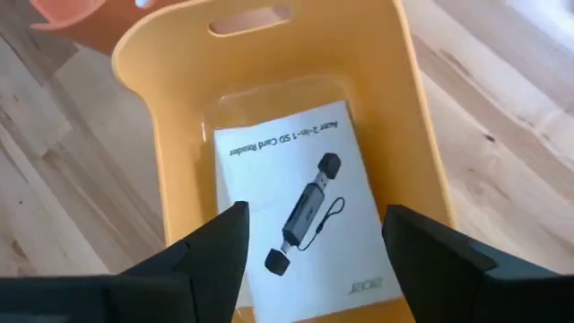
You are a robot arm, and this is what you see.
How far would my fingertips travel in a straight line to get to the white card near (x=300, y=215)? Approx. 2.9 in
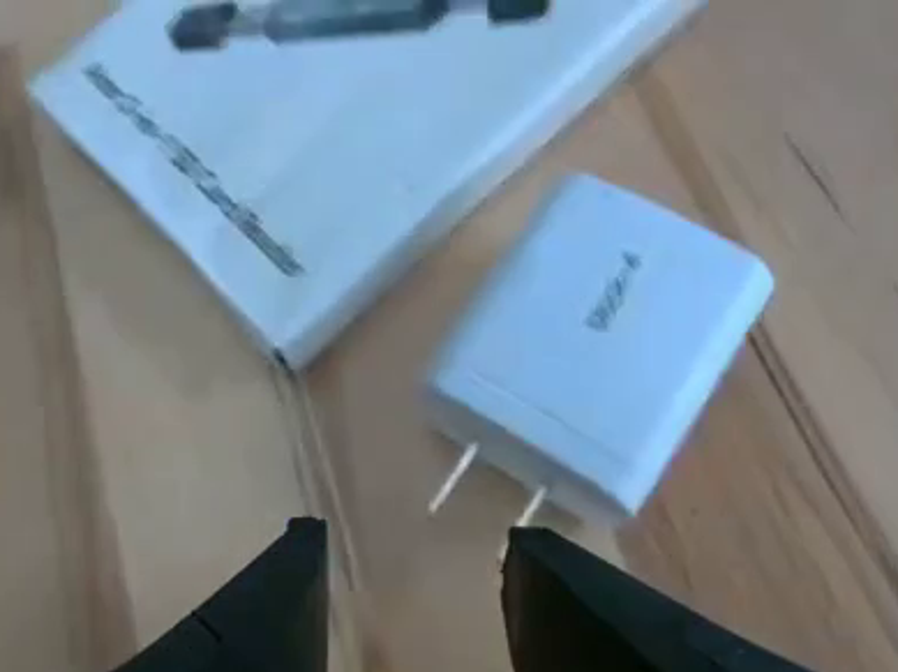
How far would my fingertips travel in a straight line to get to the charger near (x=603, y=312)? Approx. 1.7 in
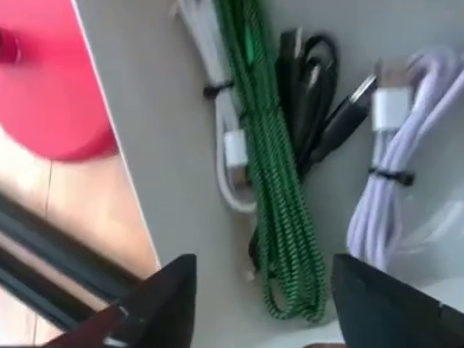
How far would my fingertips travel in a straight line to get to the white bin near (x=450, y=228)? Approx. 4.5 in
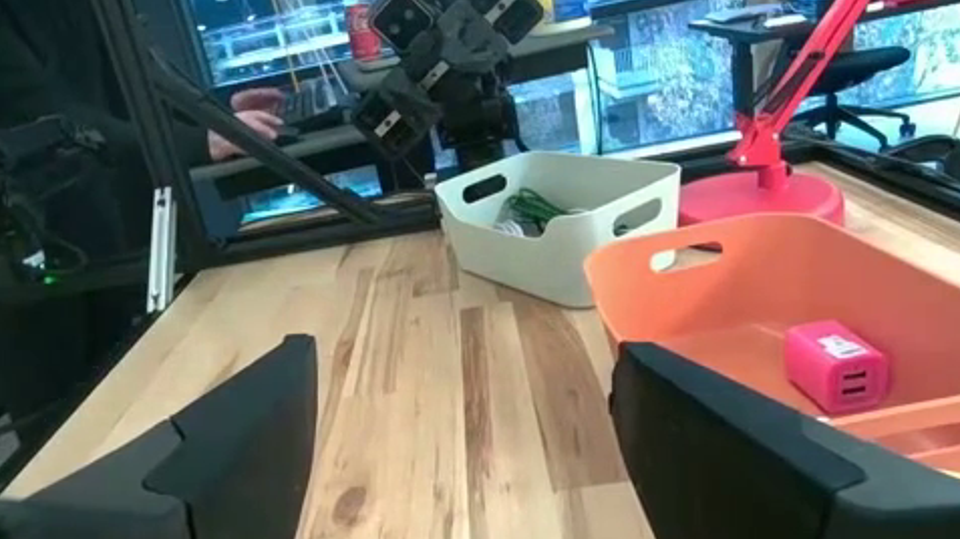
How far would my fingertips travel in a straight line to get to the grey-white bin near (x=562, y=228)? Approx. 15.6 in
